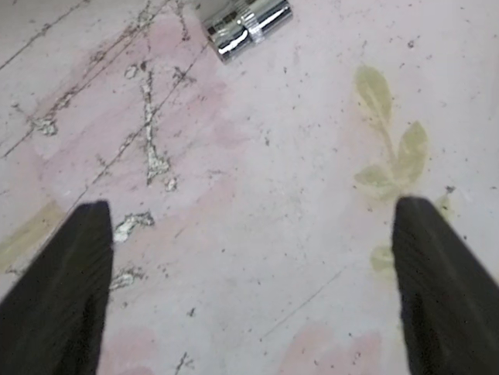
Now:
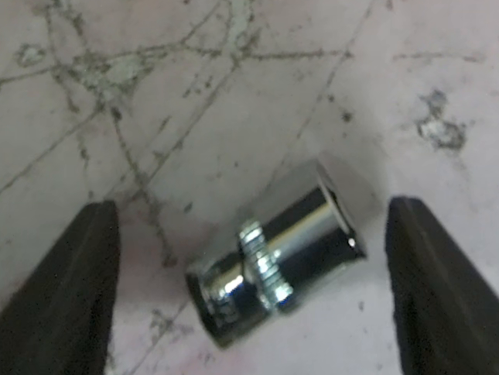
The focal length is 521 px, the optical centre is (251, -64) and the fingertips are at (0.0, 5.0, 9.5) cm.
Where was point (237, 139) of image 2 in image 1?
out of view
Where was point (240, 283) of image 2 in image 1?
[235, 25]
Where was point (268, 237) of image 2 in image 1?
[251, 2]
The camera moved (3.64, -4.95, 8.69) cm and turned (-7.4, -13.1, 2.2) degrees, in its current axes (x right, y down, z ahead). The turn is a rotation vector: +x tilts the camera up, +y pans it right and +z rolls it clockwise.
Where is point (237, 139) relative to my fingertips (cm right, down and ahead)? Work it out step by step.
Same point in image 1: out of view, so can't triangulate
Depth by eye ≈ 9.9 cm
Right of the camera ≈ -0.3 cm
Down from the camera ≈ 3.6 cm
From the fingertips = (right, down, depth) - fingertips = (-0.3, 3.6, 9.9) - (0.0, 5.0, 9.5) = (-0.3, -1.4, 0.4) cm
If I closed now, would that point be between the fingertips? maybe
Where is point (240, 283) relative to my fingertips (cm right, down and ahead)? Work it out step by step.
Same point in image 1: (235, 25)
Lens distortion: small
With the camera's turn undone = (235, 25) rotated by (7.4, 13.1, -2.2) degrees = (357, -44)
Parallax in y = -44 - 283 = -327 px
Pixels from centre = -44 - (-64) = 20 px
Depth = (focal length * move down - pixels from centre * move ahead) / parallax = (521 * (-4.95) - 20 * 8.69) / (-327) = (-2578.95 - 173.8) / (-327) = -2752.75 / (-327) = 8.4 cm
Right of the camera ≈ -0.2 cm
Down from the camera ≈ 5.3 cm
From the fingertips = (right, down, depth) - fingertips = (-0.2, 5.3, 8.4) - (0.0, 5.0, 9.5) = (-0.2, 0.3, -1.1) cm
If I closed now, would that point be between the fingertips? yes
